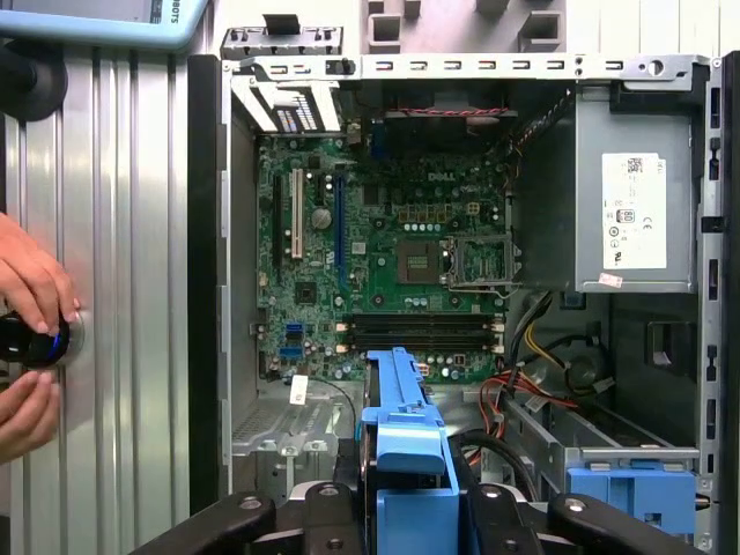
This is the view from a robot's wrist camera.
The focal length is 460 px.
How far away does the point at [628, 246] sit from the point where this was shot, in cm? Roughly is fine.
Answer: 31 cm
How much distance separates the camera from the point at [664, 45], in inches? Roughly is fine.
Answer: 18 in
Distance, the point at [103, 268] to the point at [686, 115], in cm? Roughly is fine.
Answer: 53 cm
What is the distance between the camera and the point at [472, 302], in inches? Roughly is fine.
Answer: 18 in
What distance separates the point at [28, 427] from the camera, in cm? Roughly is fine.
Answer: 42 cm
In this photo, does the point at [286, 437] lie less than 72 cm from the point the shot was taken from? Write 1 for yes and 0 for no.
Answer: 1
